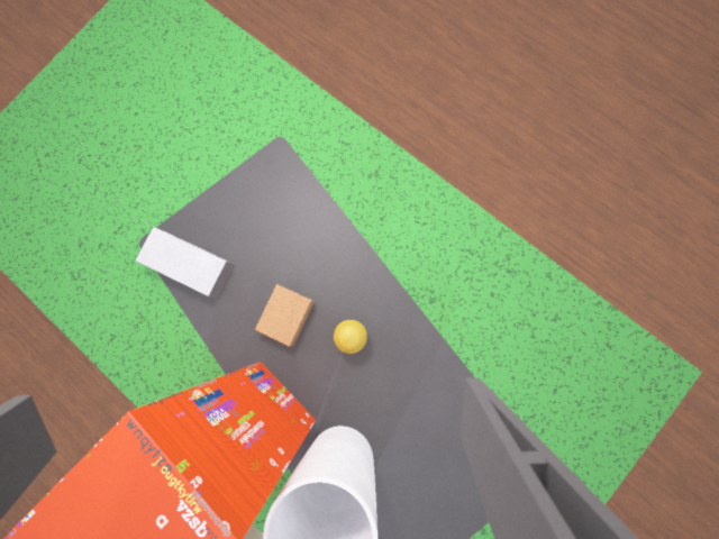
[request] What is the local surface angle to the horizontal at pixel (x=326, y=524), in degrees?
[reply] 87 deg
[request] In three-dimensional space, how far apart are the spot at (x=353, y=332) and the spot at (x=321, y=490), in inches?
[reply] 7.9 in
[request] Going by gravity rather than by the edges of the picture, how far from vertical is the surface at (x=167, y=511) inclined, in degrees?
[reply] 90 deg
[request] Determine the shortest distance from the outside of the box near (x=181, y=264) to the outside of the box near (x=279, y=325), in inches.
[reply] 3.0 in
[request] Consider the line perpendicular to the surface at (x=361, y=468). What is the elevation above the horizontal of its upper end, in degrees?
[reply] 2 deg
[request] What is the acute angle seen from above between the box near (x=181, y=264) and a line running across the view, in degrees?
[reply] 25 deg
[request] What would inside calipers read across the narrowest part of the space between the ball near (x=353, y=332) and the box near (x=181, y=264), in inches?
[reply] 6.8 in
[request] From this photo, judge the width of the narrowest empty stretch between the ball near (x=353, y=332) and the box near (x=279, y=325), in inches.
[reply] 1.8 in
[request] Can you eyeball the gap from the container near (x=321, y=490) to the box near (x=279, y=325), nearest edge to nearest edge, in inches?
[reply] 4.6 in
